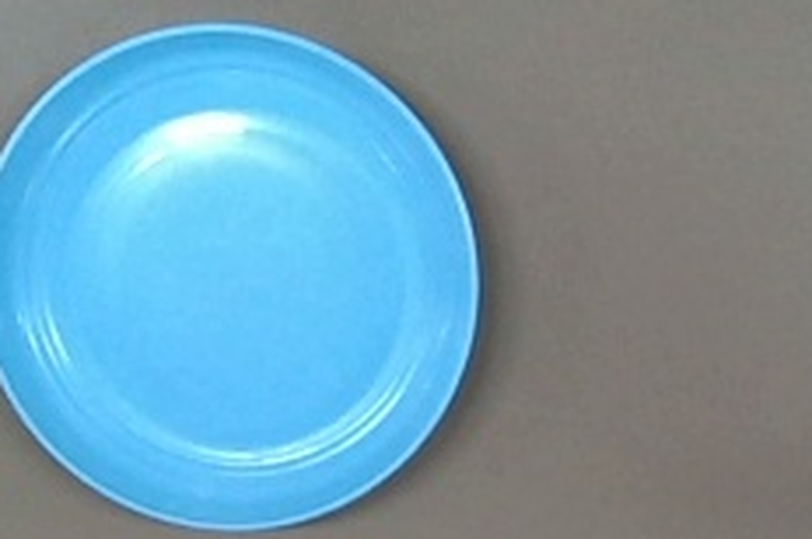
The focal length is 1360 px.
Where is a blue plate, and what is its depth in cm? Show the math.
Position in the image: (222, 229)
Opposite edges: (227, 26), (227, 526)
Size in pixels = 526 − 26 = 500 px
True size ≈ 19.6 cm
Depth = focal length × true size ÷ size in pixels = 1360 × 19.6 ÷ 500 = 53.3 cm
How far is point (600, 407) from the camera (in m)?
0.559
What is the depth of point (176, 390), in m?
0.557
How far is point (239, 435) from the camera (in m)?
0.558
